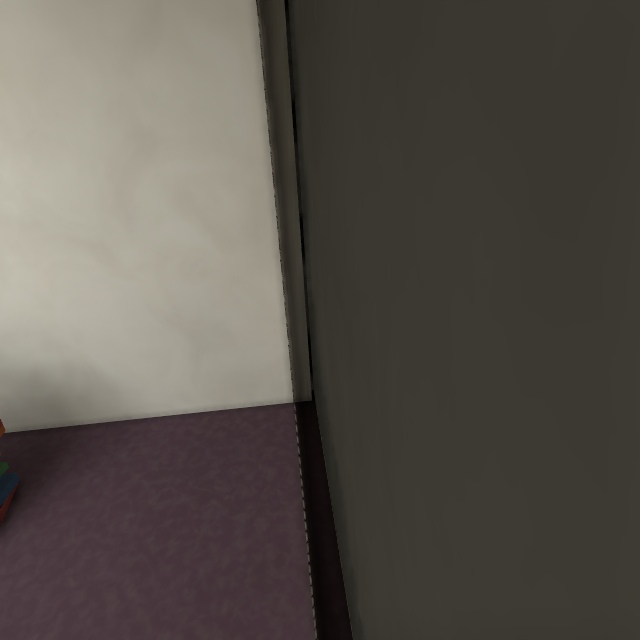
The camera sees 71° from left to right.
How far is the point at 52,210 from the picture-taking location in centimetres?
192.4

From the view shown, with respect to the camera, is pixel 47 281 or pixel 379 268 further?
pixel 47 281

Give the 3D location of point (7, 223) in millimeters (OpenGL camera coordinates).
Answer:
(-1347, 416, -1928)

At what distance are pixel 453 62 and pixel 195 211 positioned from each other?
1850 mm

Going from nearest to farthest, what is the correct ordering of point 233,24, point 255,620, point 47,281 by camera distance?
point 255,620, point 233,24, point 47,281

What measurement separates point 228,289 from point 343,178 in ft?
4.892

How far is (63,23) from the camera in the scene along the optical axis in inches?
64.07

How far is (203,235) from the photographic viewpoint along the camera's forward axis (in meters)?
2.045

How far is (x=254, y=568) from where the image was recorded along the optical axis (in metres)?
1.687

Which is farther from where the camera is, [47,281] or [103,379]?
[103,379]

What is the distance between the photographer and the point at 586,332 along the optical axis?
181mm

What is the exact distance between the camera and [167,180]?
191.7 cm

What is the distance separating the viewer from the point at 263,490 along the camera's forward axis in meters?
2.007

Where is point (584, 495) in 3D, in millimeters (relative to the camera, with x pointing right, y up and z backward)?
(114, -75, -192)

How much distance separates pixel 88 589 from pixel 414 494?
67.04 inches

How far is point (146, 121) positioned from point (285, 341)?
118.5 cm

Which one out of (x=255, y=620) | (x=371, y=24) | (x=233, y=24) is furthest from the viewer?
(x=233, y=24)

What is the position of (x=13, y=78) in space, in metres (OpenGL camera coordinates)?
(-1.157, 0.912, -1.689)

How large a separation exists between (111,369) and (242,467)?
0.860 metres

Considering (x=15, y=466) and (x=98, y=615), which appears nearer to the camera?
(x=98, y=615)

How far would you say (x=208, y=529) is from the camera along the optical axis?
1844 mm

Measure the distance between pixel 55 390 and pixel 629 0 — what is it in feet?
8.833

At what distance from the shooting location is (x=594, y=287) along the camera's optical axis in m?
0.174
